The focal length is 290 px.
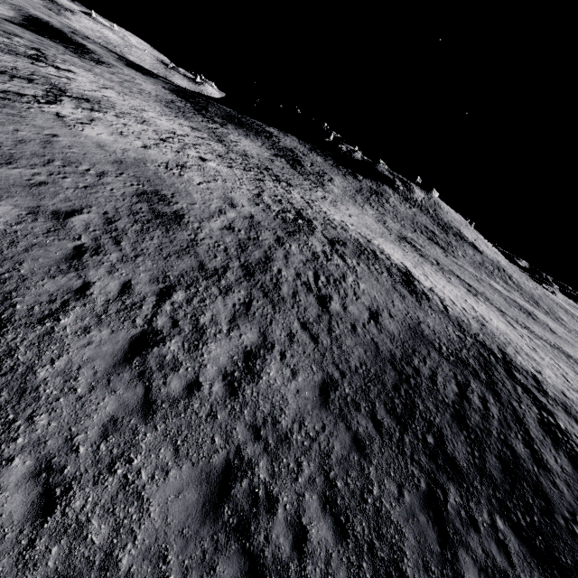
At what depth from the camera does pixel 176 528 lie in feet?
17.9

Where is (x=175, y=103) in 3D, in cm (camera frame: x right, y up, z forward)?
(-2014, 3297, 5134)

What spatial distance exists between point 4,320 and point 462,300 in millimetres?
29436

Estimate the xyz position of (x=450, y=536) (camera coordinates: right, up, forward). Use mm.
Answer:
(4107, -6293, 7363)

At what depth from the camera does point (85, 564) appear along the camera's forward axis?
4.67 m

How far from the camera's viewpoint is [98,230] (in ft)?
34.7

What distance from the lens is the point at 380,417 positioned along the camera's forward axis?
953cm

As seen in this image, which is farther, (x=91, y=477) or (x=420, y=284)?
(x=420, y=284)

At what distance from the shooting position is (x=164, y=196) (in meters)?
14.8

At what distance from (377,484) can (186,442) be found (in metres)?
5.12

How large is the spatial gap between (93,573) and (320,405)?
19.8ft

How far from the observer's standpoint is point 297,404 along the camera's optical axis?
28.4ft

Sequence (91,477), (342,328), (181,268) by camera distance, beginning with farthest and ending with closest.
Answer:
1. (342,328)
2. (181,268)
3. (91,477)

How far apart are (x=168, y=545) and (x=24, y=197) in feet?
38.2

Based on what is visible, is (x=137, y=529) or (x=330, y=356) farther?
(x=330, y=356)

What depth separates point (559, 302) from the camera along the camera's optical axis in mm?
72438

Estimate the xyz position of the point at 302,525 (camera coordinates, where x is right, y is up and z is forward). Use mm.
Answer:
(286, -5152, 6305)

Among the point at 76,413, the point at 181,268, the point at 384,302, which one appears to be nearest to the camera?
the point at 76,413

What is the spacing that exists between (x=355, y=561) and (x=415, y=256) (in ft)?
113

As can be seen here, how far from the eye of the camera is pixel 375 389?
34.3 ft

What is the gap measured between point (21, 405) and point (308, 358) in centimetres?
757

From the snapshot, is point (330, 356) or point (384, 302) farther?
point (384, 302)

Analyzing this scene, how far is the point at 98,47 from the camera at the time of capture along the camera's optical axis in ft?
260
